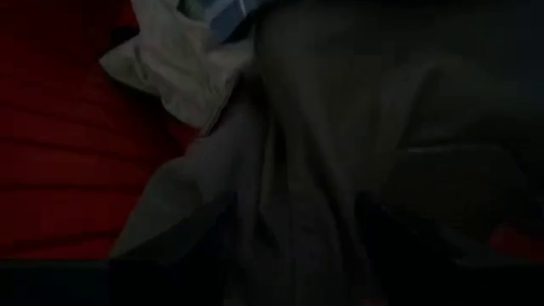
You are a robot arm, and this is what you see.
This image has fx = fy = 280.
Need depth of the dark grey garment at (341, 110) from the camera. In millimetres, please. Just the number. Answer: 123
What's the depth of the spot at pixel (172, 170) in this frame? In millimetres, please. Just the number. Answer: 120
how far away is the spot at pixel (399, 95) from the camera in this shot
In millimetres, please. Just the number. Answer: 126
Find the distance between the spot at pixel (345, 95) and the dark grey garment at (341, 110). In millimetres, please. Just the number. Answer: 8
